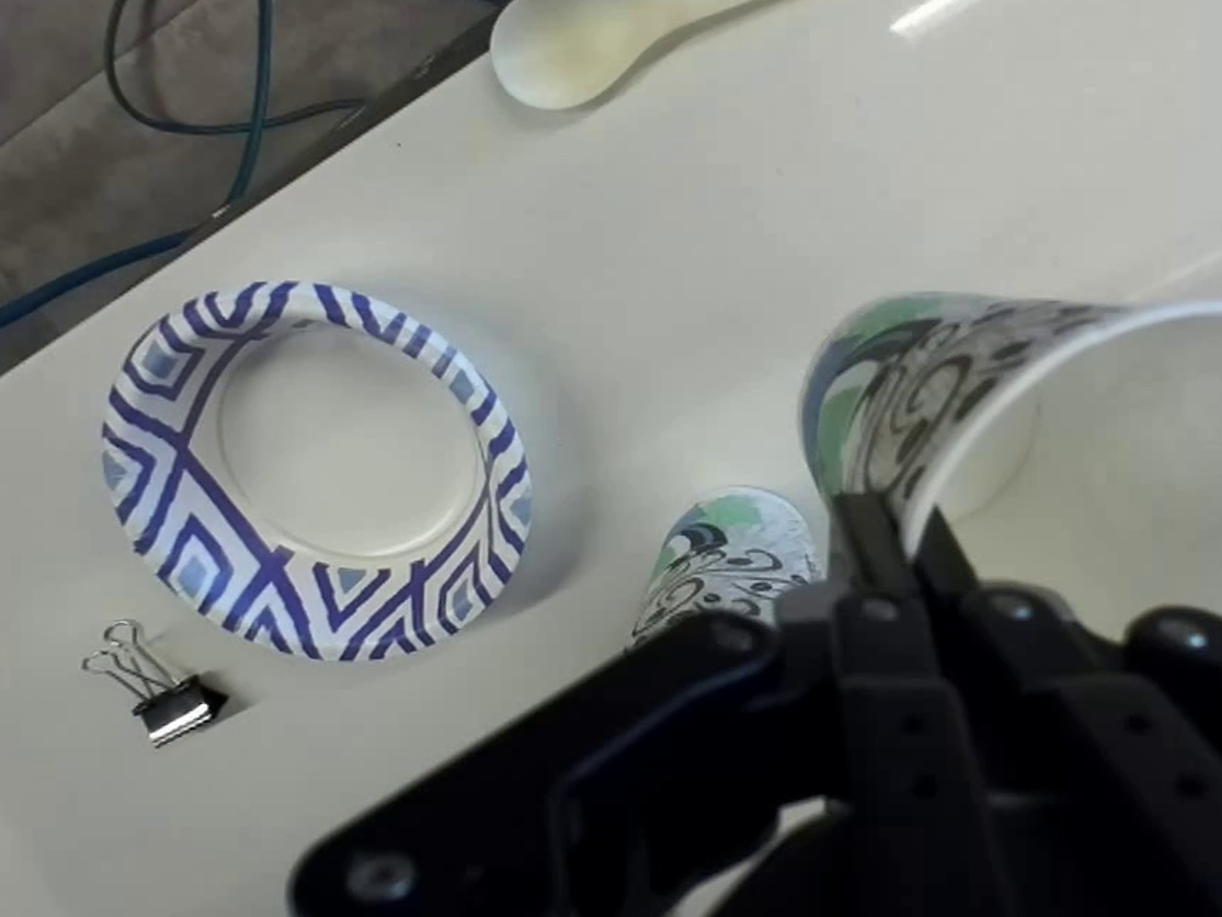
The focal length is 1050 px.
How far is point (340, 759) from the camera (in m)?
0.475
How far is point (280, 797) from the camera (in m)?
0.486
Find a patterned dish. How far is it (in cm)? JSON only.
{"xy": [304, 600], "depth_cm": 41.0}
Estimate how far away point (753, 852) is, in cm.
12.2
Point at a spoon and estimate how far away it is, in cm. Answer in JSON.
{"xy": [577, 29], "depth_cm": 33.1}
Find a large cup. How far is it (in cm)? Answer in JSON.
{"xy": [1161, 453], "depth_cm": 19.9}
